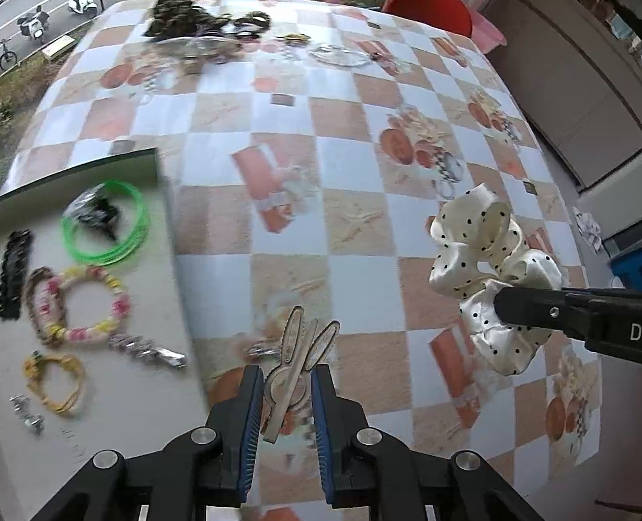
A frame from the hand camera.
Relative to the camera, the black clip near (14, 274) sits at a depth of 18 cm.
Measured from the camera, the spot at pixel (329, 402) is 9 cm away.
The estimated distance from the black clip near (14, 274) to the spot at pixel (329, 402) is 28 cm.
The spot at pixel (421, 340) has a depth from the camera of 27 cm.
The photo places the spot at pixel (341, 201) at a depth of 29 cm.
Measured in 3D, the distance from the spot at pixel (462, 55) to the spot at pixel (325, 94) is 37 cm.
Measured point to point, the spot at pixel (341, 201) and the spot at pixel (421, 340) are 14 cm apart.
The distance from the camera to the spot at pixel (528, 325) is 14 cm.
